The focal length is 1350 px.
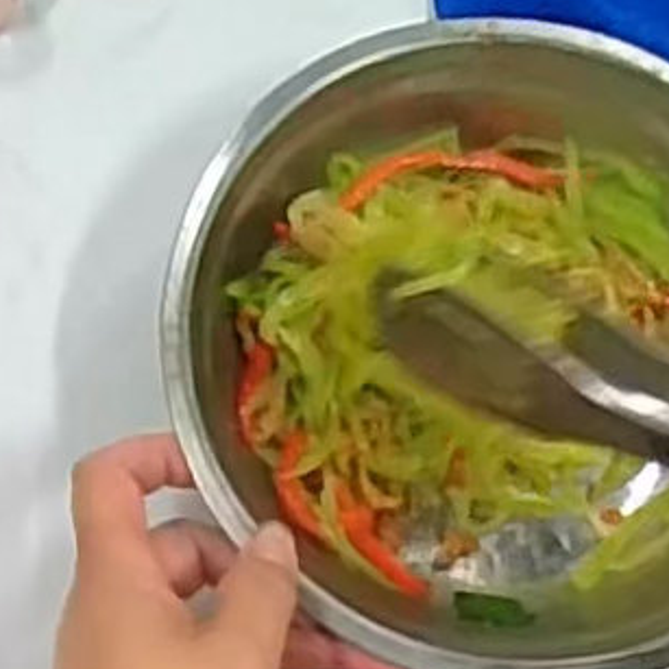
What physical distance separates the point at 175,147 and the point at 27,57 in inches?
2.45

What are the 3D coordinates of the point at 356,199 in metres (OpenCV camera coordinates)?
(0.006, -0.043, 0.441)

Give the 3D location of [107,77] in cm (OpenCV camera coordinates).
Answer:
(-8.1, -9.2, 48.4)

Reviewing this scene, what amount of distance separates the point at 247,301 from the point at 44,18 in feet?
0.45

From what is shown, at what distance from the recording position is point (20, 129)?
0.47 metres

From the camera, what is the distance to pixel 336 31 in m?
0.50

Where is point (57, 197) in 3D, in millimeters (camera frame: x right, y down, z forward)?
(-96, -48, 468)

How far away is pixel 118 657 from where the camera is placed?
32.1 cm

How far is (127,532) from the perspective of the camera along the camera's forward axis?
35.5 centimetres

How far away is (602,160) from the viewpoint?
18.30 inches

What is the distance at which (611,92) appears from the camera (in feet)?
1.49

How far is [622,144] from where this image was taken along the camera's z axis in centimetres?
46.0

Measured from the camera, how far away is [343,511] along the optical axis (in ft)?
1.41

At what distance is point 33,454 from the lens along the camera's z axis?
44.0cm

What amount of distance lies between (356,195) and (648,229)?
0.10m

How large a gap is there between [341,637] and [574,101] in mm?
192
